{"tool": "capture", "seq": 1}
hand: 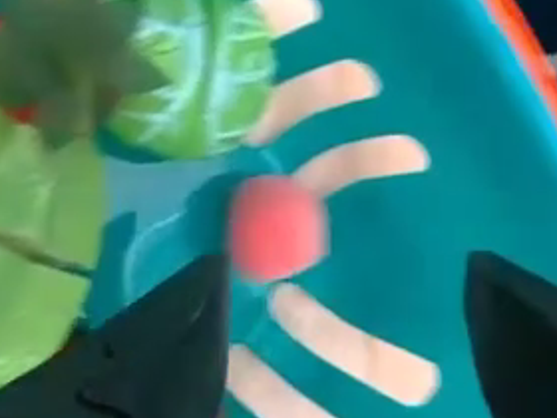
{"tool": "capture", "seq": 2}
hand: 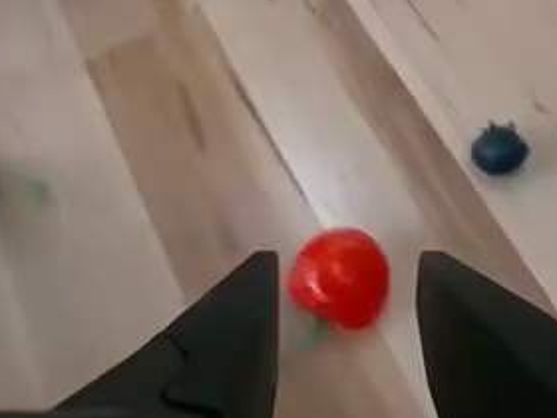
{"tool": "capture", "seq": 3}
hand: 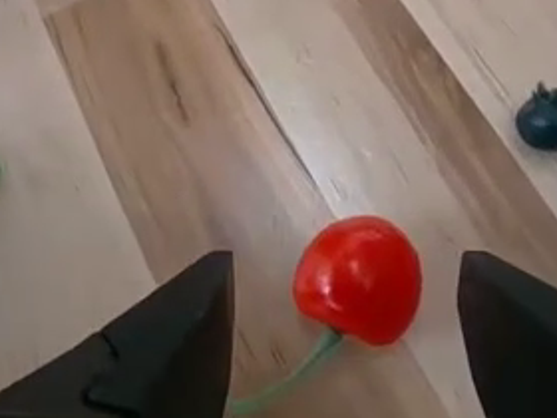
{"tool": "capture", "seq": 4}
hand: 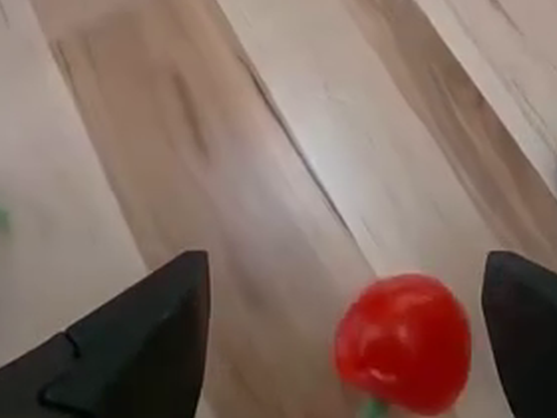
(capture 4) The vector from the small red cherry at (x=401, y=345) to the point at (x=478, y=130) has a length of 2.3 inches.
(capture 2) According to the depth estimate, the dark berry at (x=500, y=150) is 7.0 inches from the camera.
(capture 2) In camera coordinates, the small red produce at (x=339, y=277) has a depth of 6.4 inches.
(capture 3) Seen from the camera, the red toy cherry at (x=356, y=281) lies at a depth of 5.0 inches.
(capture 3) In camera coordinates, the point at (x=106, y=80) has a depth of 6.7 inches.
